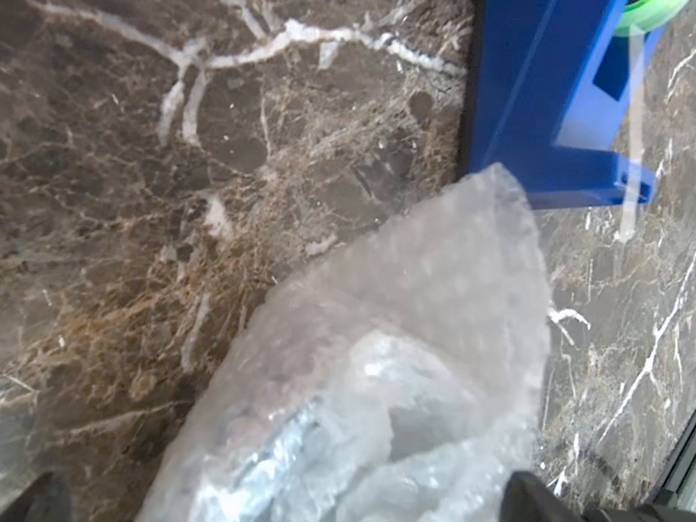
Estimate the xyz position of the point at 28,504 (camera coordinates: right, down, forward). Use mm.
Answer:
(-52, 37, 81)

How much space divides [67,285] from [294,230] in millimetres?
81

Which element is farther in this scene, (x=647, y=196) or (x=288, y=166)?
(x=647, y=196)

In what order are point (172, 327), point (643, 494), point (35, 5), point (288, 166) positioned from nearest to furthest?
1. point (35, 5)
2. point (172, 327)
3. point (288, 166)
4. point (643, 494)

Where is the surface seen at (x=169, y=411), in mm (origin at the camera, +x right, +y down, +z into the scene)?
(-57, 44, 160)

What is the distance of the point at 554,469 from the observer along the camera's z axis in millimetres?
359

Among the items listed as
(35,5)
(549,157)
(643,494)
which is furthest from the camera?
(643,494)

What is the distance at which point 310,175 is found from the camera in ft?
0.62

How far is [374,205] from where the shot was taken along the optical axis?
0.709ft

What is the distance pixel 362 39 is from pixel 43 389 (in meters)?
0.16

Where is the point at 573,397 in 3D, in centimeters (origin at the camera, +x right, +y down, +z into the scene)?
(14.5, 8.2, 36.9)

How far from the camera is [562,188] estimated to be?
0.23 meters

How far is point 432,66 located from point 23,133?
174mm

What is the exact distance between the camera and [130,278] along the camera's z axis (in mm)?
146

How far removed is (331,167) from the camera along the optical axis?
19.7cm

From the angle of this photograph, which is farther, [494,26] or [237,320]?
[494,26]

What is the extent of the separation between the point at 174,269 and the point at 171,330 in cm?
1.8

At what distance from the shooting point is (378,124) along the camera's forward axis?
213 mm

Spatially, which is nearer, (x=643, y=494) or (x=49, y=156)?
(x=49, y=156)

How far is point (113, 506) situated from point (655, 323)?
457 millimetres

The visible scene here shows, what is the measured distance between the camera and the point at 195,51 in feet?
0.50

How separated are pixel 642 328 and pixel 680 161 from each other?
148 mm

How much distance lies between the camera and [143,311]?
0.15 m
